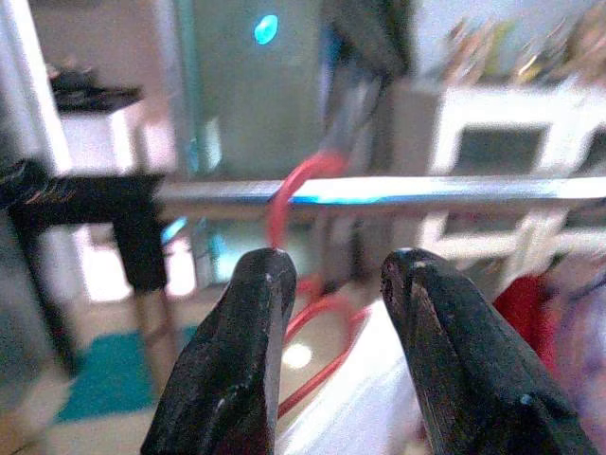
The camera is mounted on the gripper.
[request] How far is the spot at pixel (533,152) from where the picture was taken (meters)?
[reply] 0.968 m.
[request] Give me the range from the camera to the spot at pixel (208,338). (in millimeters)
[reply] 65 mm.
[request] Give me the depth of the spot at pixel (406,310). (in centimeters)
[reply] 8.7 cm.
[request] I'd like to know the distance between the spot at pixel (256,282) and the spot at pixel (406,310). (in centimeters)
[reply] 3.5 cm.
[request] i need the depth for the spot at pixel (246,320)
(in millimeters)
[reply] 67 mm.
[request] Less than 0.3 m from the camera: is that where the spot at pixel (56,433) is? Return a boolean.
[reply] False
